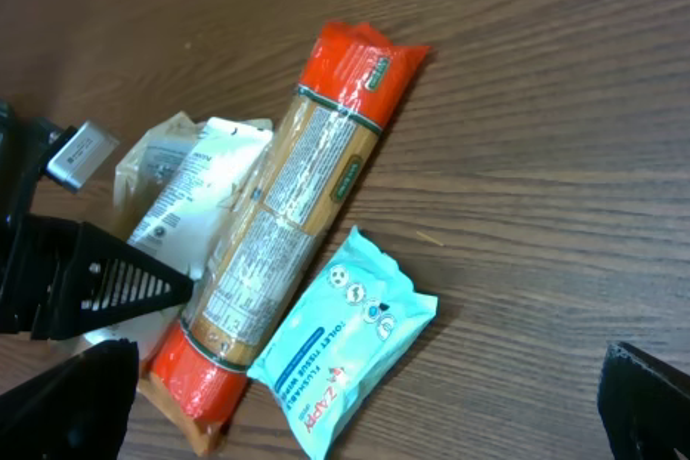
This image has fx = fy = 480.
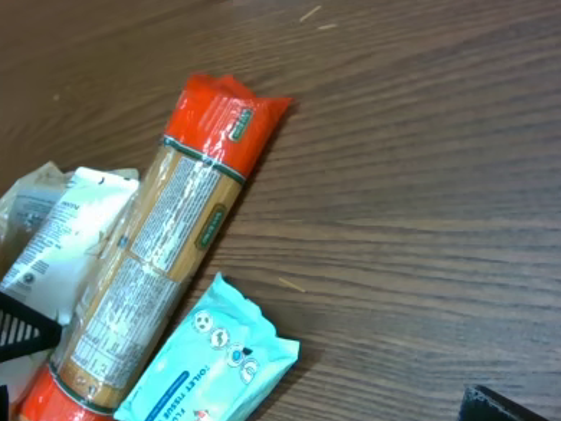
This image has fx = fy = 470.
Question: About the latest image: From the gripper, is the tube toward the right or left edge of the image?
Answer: left

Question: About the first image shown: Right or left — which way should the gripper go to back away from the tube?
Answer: right

